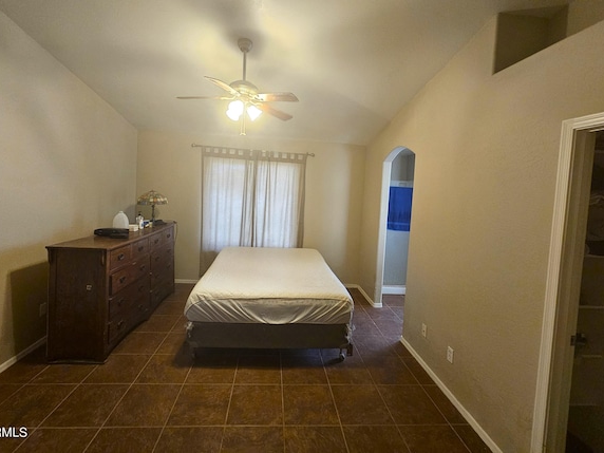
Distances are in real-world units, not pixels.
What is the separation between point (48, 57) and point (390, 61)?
10.1ft

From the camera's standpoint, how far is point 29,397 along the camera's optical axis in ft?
5.90

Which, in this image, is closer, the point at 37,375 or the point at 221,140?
the point at 37,375

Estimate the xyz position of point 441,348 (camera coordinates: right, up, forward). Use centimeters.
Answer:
(116, -102, 230)

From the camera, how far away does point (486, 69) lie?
77.1 inches

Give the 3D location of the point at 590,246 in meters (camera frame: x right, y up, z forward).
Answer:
(1.65, -0.11, 1.62)

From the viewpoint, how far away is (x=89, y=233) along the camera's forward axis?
9.88 feet

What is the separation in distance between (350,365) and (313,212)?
8.56 ft

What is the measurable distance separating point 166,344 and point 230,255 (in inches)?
51.0

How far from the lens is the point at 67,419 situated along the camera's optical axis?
1659 millimetres

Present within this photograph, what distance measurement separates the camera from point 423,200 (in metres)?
2.70

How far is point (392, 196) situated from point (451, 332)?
2.69m

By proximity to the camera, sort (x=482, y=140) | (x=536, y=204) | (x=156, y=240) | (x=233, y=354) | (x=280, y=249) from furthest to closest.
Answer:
1. (x=280, y=249)
2. (x=156, y=240)
3. (x=233, y=354)
4. (x=482, y=140)
5. (x=536, y=204)

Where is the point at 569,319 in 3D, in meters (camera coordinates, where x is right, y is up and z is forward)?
(1.35, -0.47, 1.43)

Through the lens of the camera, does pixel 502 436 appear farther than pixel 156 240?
No

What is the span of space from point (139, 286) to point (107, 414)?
134cm

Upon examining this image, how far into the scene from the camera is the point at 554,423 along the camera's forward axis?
145 cm

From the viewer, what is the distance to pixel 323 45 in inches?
89.9

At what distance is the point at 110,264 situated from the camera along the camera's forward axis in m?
2.22

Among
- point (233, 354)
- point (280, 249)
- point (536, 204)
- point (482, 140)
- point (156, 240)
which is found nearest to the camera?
point (536, 204)

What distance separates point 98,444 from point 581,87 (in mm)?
3174

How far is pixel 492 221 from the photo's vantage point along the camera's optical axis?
182cm
